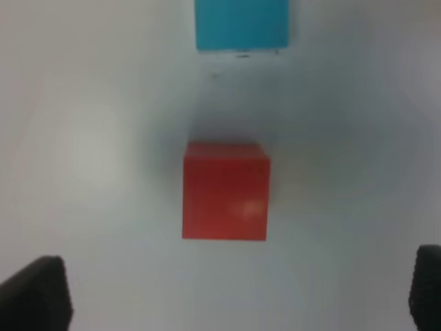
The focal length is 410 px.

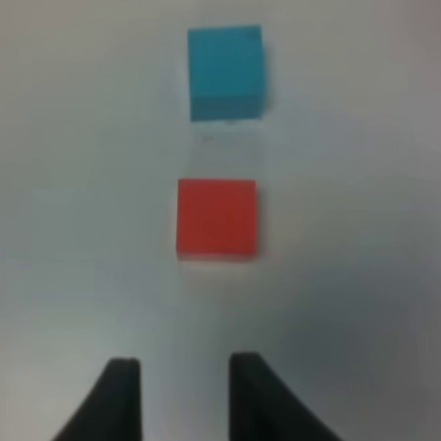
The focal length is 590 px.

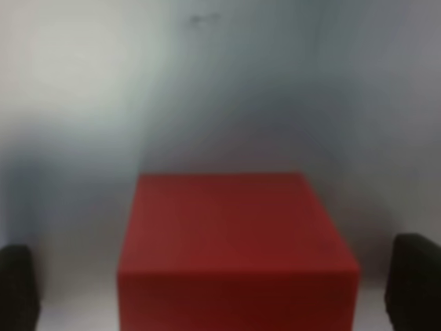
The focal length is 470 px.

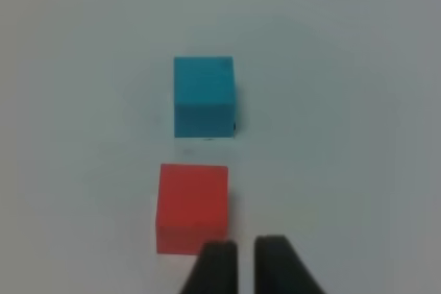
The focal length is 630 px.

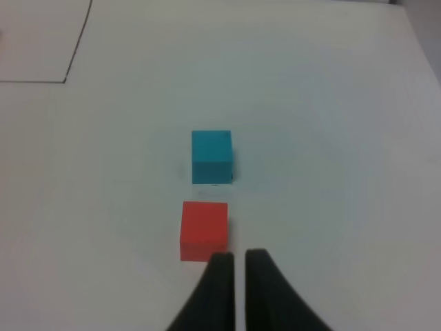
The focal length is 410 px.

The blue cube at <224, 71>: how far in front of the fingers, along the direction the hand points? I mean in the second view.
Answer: 23.1 centimetres more.
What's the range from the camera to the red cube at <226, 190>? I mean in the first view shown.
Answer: Roughly 19.7 centimetres.
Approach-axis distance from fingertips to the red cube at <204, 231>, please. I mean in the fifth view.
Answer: The red cube at <204, 231>: 21.4 centimetres.
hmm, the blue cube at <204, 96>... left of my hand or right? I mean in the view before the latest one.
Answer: My answer: left.
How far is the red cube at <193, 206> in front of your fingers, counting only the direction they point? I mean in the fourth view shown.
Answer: 21.5 centimetres forward.
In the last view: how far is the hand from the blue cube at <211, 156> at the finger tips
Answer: Around 29.6 centimetres to the blue cube at <211, 156>.
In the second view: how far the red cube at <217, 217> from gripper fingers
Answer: 19.3 centimetres from the fingertips.
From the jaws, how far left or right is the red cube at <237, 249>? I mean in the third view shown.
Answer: That's 0.4 centimetres to the right.
